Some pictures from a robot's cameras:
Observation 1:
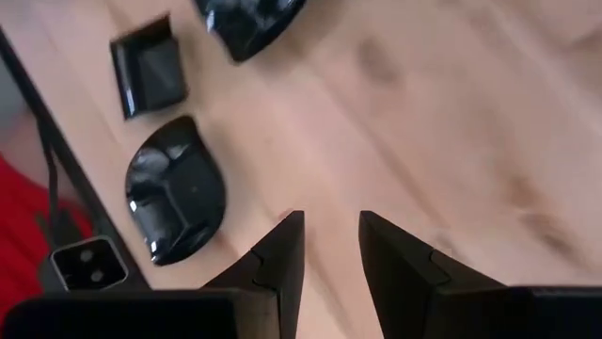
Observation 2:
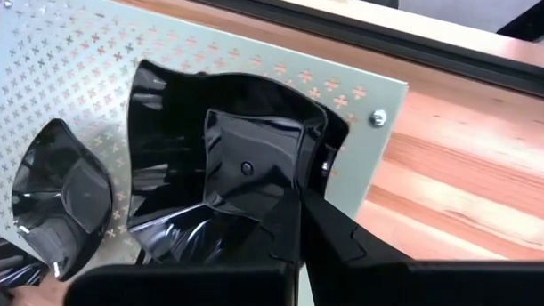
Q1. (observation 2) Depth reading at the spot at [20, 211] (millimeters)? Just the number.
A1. 200

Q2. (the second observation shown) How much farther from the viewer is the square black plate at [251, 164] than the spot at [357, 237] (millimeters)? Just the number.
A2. 62

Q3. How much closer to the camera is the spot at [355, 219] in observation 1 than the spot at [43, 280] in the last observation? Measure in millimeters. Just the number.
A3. 239

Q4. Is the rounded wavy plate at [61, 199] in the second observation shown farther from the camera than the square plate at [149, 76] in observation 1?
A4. No

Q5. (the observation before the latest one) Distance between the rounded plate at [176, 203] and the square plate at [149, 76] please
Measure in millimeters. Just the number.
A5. 103

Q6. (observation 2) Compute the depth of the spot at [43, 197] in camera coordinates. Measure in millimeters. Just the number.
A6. 198

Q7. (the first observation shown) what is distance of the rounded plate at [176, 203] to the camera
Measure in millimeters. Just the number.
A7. 206

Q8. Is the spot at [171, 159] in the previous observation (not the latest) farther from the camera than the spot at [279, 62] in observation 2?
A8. Yes

